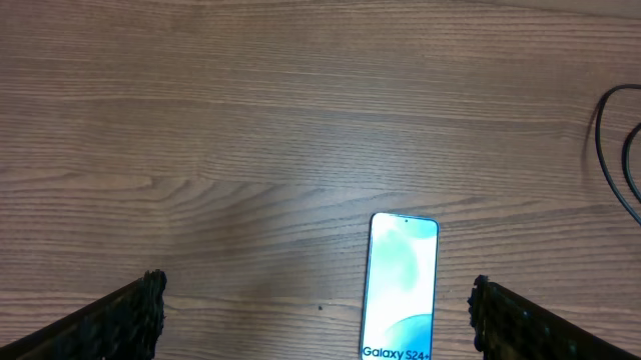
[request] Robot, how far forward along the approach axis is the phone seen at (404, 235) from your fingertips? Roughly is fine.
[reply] 22 cm
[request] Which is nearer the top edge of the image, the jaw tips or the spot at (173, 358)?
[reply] The jaw tips
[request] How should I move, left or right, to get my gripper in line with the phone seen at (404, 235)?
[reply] Right
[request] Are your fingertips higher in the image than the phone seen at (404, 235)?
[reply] No
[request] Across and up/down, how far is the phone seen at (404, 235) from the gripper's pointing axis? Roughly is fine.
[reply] 9 cm to the right, 14 cm down
